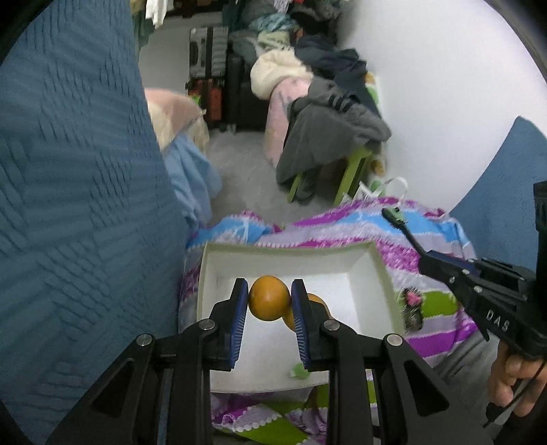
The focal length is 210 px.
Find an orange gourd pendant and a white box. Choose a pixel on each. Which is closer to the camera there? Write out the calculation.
Orange gourd pendant: pixel (268, 297), depth ~ 11.2 cm
White box: pixel (376, 277), depth ~ 27.9 cm
Compare the depths: 11.2 < 27.9
Closer: orange gourd pendant
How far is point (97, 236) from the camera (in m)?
0.117
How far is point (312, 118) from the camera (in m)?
0.729
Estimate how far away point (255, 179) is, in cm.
117.0
